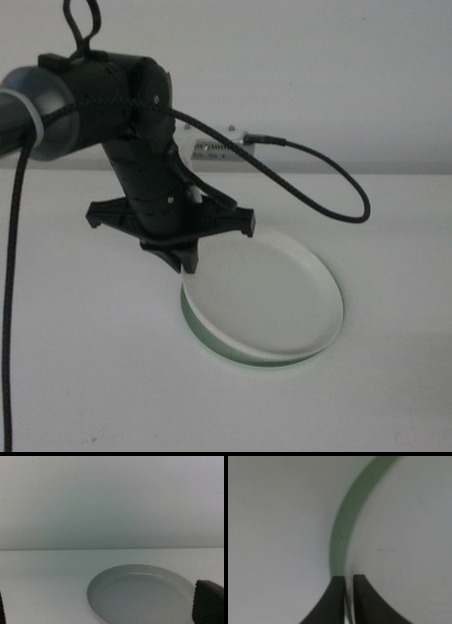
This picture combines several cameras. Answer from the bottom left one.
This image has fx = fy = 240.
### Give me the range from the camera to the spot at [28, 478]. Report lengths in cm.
58.1 cm

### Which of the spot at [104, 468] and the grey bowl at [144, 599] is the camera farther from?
The spot at [104, 468]

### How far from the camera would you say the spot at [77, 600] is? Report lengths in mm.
428 mm

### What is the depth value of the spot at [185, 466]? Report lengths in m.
0.611 m

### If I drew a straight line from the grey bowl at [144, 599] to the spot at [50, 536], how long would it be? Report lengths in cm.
32.6 cm

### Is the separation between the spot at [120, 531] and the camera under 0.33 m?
No

